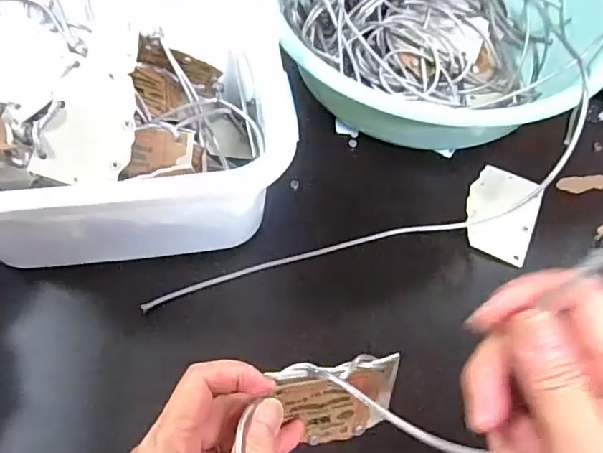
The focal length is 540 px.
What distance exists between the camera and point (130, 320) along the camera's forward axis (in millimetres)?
393

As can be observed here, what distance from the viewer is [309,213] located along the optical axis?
45.3cm

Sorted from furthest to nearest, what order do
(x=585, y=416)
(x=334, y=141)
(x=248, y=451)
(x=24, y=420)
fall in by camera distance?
1. (x=334, y=141)
2. (x=24, y=420)
3. (x=248, y=451)
4. (x=585, y=416)

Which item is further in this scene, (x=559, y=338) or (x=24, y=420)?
(x=24, y=420)

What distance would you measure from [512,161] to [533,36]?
127 mm

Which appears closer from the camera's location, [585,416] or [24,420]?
[585,416]

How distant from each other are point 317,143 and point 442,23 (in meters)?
0.17

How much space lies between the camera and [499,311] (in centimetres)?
21.7

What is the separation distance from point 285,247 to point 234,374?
0.16 metres

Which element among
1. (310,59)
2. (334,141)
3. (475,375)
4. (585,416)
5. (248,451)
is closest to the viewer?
(585,416)

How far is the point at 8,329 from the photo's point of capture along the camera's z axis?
0.39 m

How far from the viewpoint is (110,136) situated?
35.4 cm

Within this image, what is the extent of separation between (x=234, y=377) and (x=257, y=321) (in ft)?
0.41

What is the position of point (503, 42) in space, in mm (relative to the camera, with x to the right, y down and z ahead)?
(202, -185, 544)

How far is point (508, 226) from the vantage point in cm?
44.7

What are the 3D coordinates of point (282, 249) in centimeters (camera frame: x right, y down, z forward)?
(-1.6, 1.8, 42.8)

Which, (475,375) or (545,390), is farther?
(475,375)

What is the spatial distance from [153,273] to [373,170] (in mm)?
212

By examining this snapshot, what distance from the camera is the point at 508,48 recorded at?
54.0 cm

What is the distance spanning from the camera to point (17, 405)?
0.36 m

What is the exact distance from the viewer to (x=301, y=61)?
0.41m

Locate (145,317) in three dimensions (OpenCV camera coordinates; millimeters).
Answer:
(-117, 67, 395)

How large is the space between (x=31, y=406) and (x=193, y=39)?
301 mm
